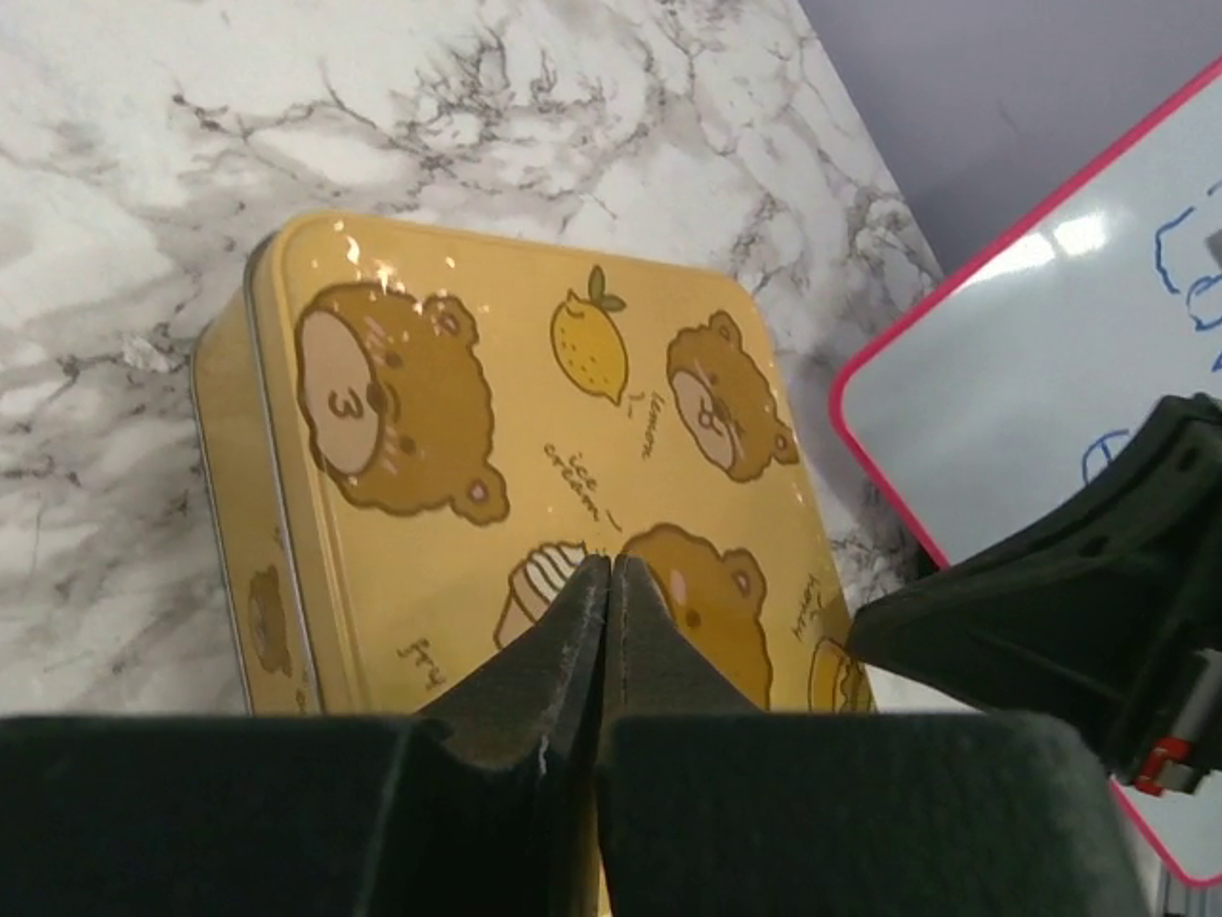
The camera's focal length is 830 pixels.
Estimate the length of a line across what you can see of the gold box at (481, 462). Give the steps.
True size ≈ 18.7 cm
Edges: (207, 463), (799, 461)
Size in the image = sqrt((799 - 207)^2 + (463 - 461)^2) = 592 px
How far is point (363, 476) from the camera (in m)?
0.18
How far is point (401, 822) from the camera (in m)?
0.03
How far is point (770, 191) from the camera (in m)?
0.47
